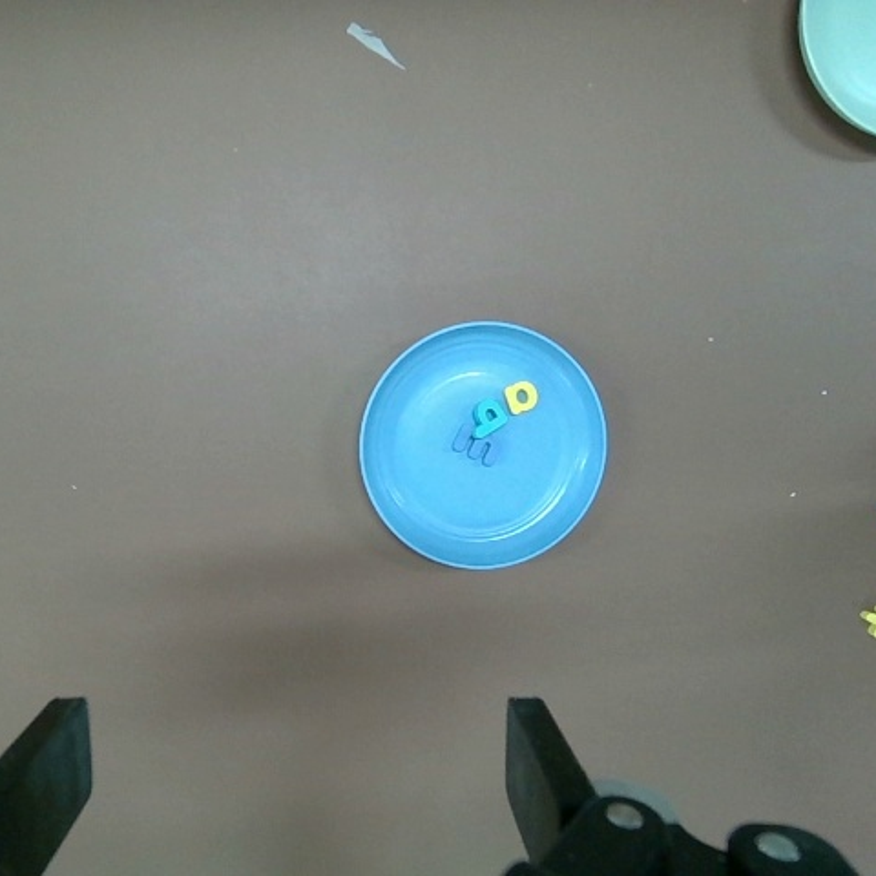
The forward offset of the blue plate seen at <482, 502> from the gripper's fingertips along the gripper's axis is 0.416 metres.
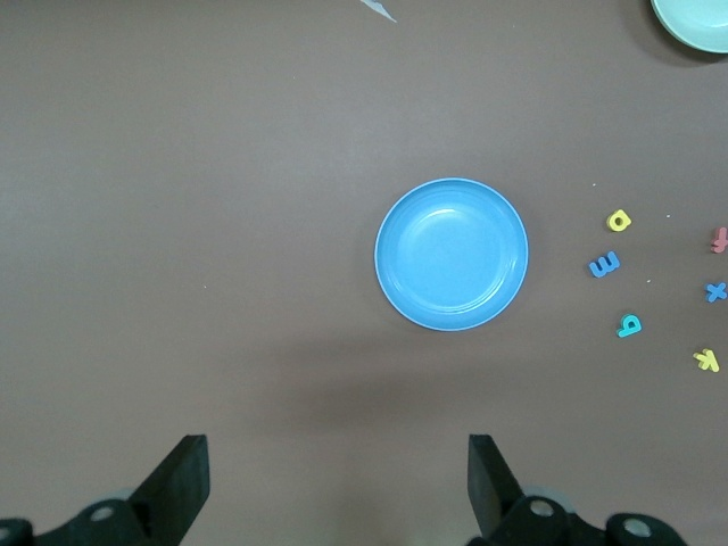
The forward offset of the blue plate seen at <451, 250> from the gripper's fingertips along the gripper's axis is 0.425 metres.
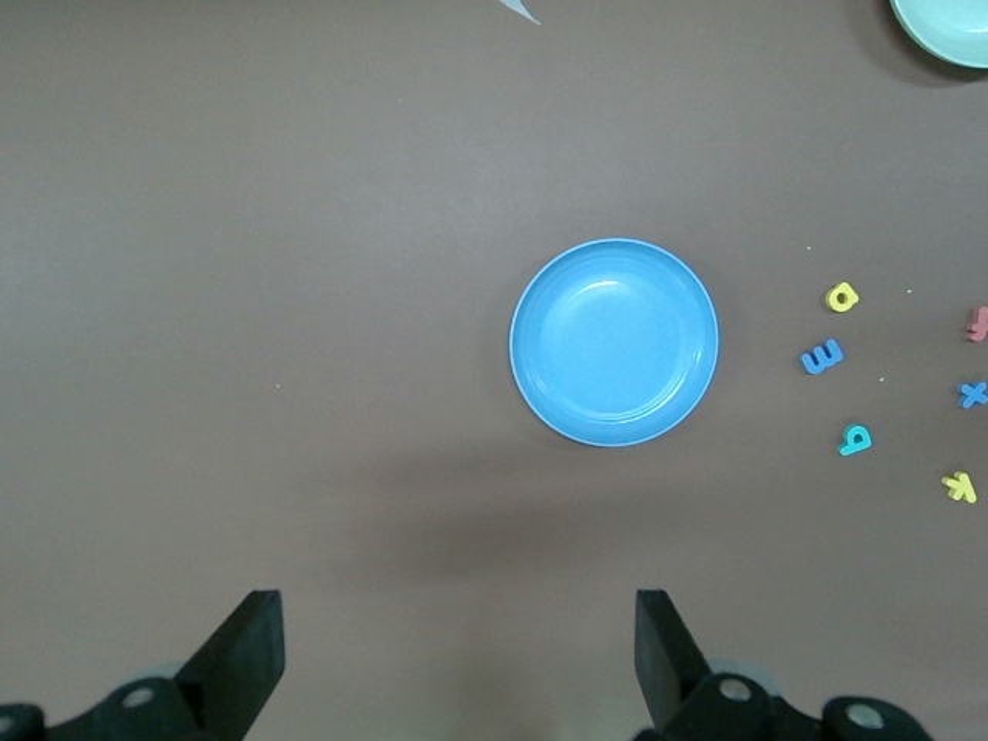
The forward offset of the blue plate seen at <612, 343> from the gripper's fingertips along the gripper's axis is 0.424 metres.
